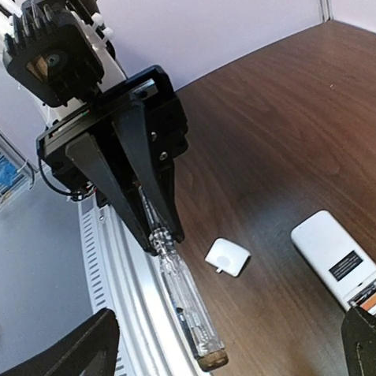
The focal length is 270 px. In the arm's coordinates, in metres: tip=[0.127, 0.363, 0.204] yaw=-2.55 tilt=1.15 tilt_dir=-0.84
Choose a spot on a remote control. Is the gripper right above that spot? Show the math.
Remote control: at (335, 254)
Spot straight below the gripper: (286, 356)
Offset right in the picture ≈ 0.066 m
Offset up in the picture ≈ 0.099 m
Picture right, in the arm's axes = (cos(yaw), sin(yaw)) = (cos(-2.55), sin(-2.55)) = (-0.830, -0.558)
Picture up, in the arm's axes = (-sin(yaw), cos(yaw)) = (0.558, -0.830)
Move = offset right × picture right + offset up × picture up = 0.066 × (-0.830, -0.558) + 0.099 × (0.558, -0.830) = (0.000, -0.119) m
Goal = tip + move = (0.127, 0.363) + (0.000, -0.119) = (0.127, 0.244) m
Distance to move = √(0.000² + (-0.119)²) = 0.119 m
Lined up (within 0.02 m)? 0.119 ≥ 0.02, so no
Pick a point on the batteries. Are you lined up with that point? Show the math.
Batteries: at (371, 297)
Spot straight below the gripper: (286, 356)
Offset right in the picture ≈ 0.094 m
Offset up in the picture ≈ 0.044 m
Picture right, in the arm's axes = (cos(yaw), sin(yaw)) = (cos(-2.55), sin(-2.55)) = (-0.830, -0.558)
Picture up, in the arm's axes = (-sin(yaw), cos(yaw)) = (0.558, -0.830)
Move = offset right × picture right + offset up × picture up = 0.094 × (-0.830, -0.558) + 0.044 × (0.558, -0.830) = (-0.053, -0.089) m
Goal = tip + move = (0.127, 0.363) + (-0.053, -0.089) = (0.074, 0.274) m
Distance to move = √((-0.053)² + (-0.089)²) = 0.104 m
Lined up (within 0.02 m)? 0.104 ≥ 0.02, so no
